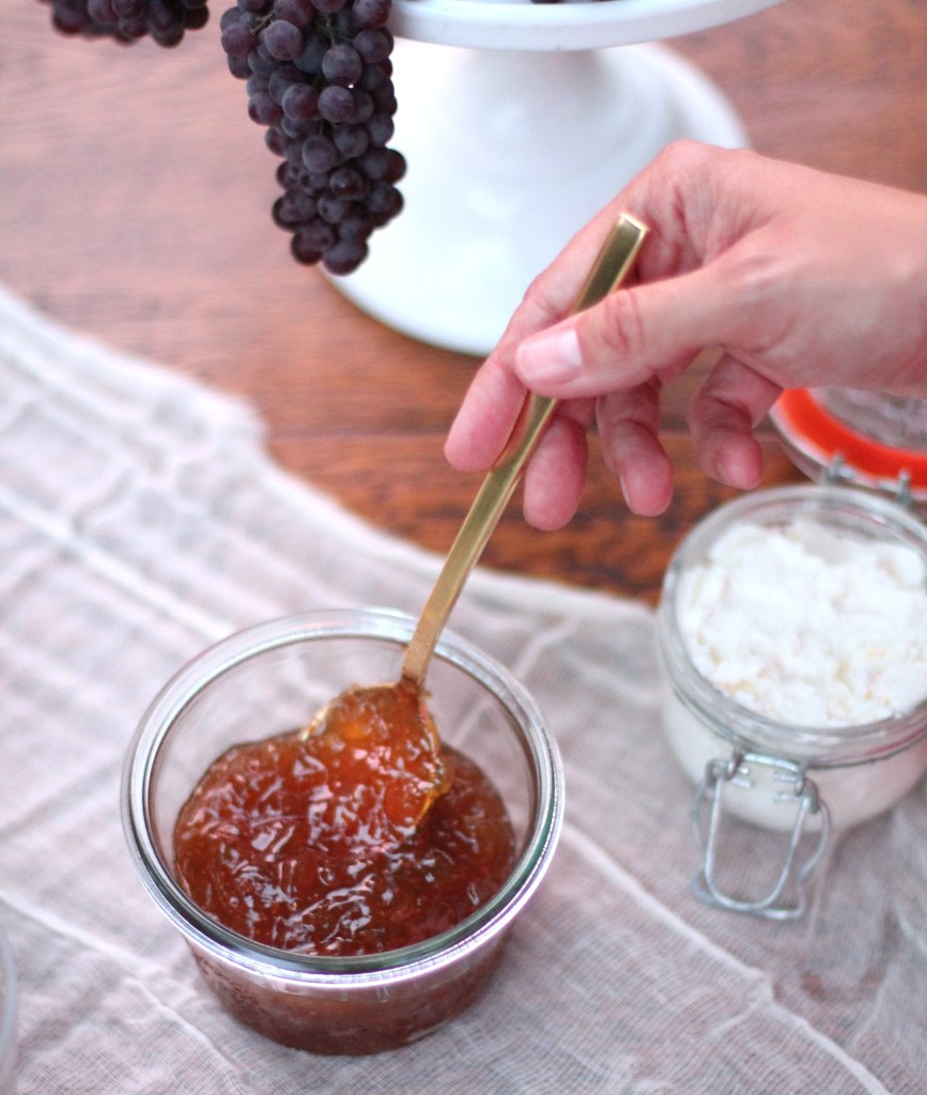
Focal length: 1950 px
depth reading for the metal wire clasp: 49 centimeters
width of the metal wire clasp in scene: 3 centimeters
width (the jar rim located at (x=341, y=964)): 10 centimeters
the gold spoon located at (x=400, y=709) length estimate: 16 centimeters
